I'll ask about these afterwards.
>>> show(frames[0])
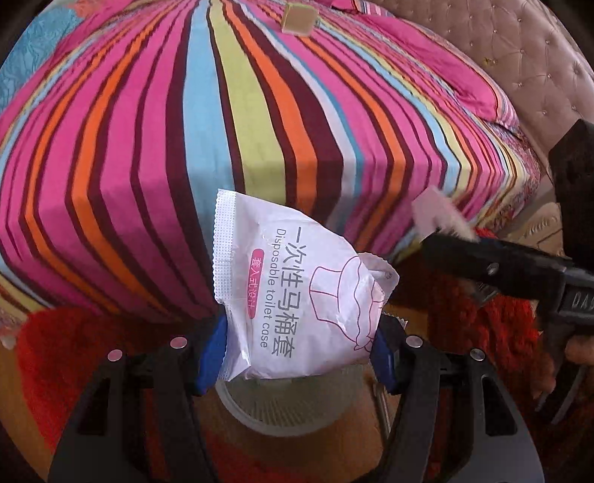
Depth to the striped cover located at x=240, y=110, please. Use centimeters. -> Roughly 15.6 cm.
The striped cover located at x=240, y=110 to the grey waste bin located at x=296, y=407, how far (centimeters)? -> Roughly 47.0 cm.
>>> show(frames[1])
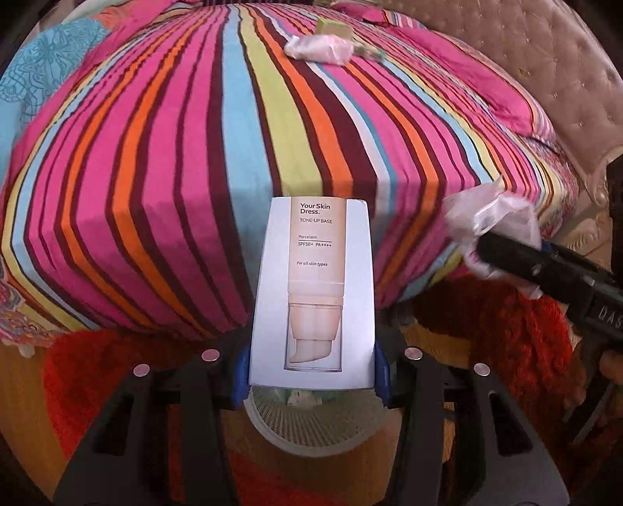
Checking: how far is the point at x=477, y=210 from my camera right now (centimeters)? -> Roughly 9.2 cm.
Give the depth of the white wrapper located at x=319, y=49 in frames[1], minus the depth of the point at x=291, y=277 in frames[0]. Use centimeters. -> 15.0 cm.
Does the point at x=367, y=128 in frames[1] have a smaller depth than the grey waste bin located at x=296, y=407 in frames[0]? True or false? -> True.
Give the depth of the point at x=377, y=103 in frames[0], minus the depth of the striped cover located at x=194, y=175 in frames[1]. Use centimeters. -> 5.5 cm.
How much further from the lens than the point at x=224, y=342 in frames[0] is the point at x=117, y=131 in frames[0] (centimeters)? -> Roughly 3.4 cm.
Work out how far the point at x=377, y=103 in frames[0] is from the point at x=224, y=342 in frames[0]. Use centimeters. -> Roughly 25.7 cm.
